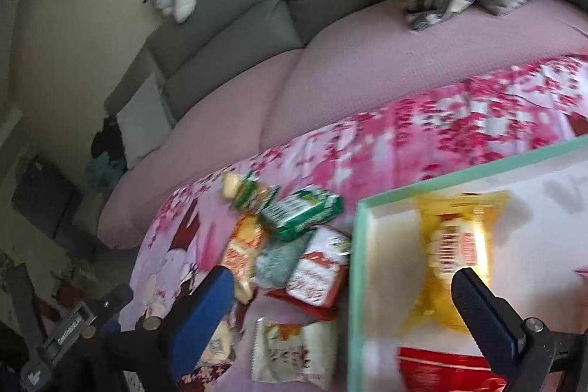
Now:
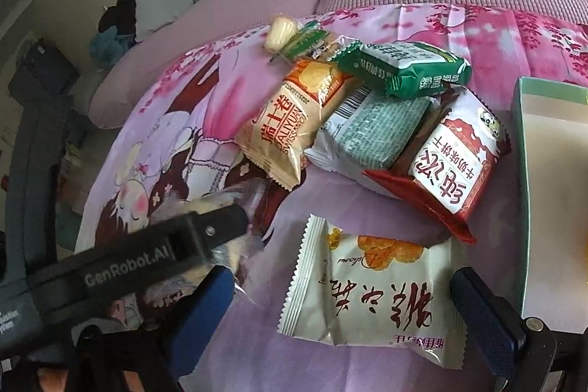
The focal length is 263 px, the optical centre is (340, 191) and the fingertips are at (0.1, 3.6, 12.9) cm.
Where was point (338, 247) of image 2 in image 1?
[270, 331]
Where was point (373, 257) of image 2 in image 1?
[283, 335]
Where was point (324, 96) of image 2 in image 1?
[255, 242]
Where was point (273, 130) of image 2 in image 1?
[230, 270]
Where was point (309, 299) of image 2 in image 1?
[263, 361]
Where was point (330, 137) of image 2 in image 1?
[259, 271]
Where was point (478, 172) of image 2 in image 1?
[332, 279]
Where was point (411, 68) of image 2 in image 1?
[286, 224]
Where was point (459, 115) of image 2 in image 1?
[314, 249]
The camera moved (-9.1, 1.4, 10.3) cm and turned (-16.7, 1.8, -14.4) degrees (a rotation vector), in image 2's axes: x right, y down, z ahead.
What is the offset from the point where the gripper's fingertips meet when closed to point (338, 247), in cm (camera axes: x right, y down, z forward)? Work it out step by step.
In image 1: (270, 331)
Lens distortion: too large to triangulate
Depth ≈ 13.0 cm
Right of the camera = (x - centre x) × depth / focal length = (338 - 340) × 13.0 / 263 = -0.1 cm
Down from the camera = (y - centre y) × depth / focal length = (247 - 191) × 13.0 / 263 = 2.8 cm
Offset = (right, down, depth) - fingertips = (-0.1, 2.8, 13.0) - (0.1, 3.6, 12.9) = (-0.2, -0.8, 0.1) cm
Would the fingertips close on that exact spot? yes
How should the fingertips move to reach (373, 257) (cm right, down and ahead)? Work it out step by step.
In image 1: (283, 335)
Lens distortion: too large to triangulate
Depth ≈ 11.9 cm
Right of the camera = (x - centre x) × depth / focal length = (373 - 340) × 11.9 / 263 = 1.5 cm
Down from the camera = (y - centre y) × depth / focal length = (257 - 191) × 11.9 / 263 = 3.0 cm
Offset = (right, down, depth) - fingertips = (1.5, 3.0, 11.9) - (0.1, 3.6, 12.9) = (1.4, -0.6, -1.0) cm
Would the fingertips close on that exact spot? yes
